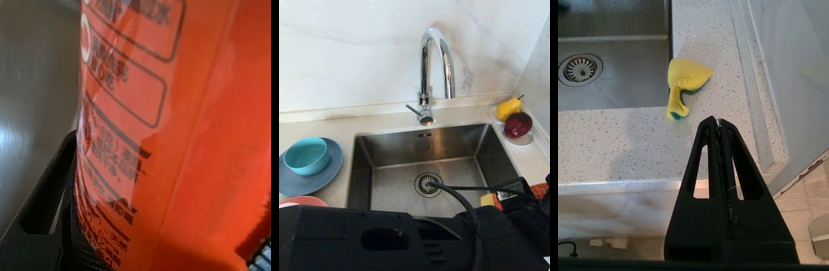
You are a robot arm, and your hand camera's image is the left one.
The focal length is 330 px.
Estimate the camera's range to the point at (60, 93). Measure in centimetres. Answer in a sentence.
The point at (60, 93) is at a depth of 49.2 cm.

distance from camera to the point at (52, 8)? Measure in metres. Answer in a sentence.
The point at (52, 8) has a depth from the camera of 0.435 m.

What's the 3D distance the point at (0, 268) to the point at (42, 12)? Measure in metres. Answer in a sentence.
Taking depth into account, the point at (0, 268) and the point at (42, 12) are 0.415 m apart.

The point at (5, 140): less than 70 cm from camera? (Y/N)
Y

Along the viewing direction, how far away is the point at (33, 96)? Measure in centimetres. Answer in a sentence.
The point at (33, 96) appears at a camera distance of 45.9 cm.

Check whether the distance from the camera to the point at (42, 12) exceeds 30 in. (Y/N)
N

